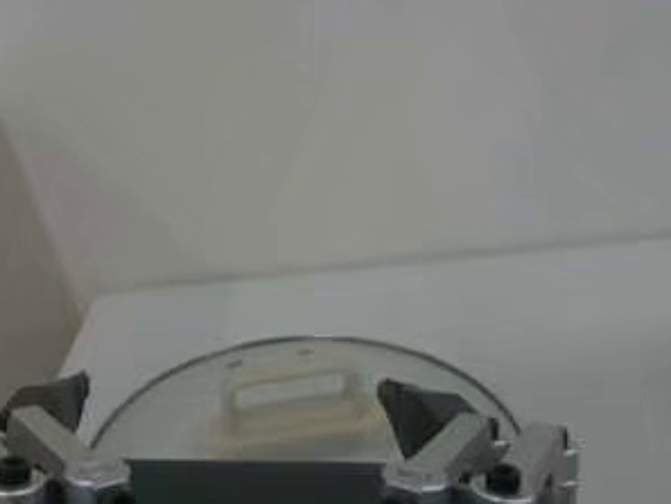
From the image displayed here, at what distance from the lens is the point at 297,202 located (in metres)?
0.707

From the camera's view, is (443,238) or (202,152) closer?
(202,152)

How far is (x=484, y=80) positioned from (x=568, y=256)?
0.582 feet

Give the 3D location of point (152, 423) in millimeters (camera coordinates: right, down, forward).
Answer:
(-129, 121, 517)

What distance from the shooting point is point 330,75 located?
2.180ft

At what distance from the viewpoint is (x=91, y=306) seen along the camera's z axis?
735 millimetres

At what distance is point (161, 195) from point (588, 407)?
400mm

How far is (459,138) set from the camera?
2.287 feet

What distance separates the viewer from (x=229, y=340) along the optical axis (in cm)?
62.1

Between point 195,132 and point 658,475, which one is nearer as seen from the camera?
point 658,475

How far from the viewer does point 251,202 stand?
70.4 centimetres

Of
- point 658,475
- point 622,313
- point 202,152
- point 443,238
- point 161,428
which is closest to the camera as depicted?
point 658,475

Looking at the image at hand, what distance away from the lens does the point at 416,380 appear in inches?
21.70

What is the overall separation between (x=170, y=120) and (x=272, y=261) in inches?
6.60

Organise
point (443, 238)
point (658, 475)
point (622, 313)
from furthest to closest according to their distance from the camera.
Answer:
point (443, 238) > point (622, 313) > point (658, 475)

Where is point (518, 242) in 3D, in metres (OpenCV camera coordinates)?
(0.168, -0.010, 0.739)

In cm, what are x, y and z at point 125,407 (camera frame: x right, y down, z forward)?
(-15.4, 11.4, 53.4)

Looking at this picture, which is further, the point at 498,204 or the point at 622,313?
the point at 498,204

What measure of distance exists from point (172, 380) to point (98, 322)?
0.138 metres

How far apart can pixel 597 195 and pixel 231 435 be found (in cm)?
43.2

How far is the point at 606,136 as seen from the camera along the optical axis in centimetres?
70.7

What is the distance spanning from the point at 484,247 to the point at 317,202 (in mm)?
165

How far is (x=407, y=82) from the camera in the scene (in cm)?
67.3
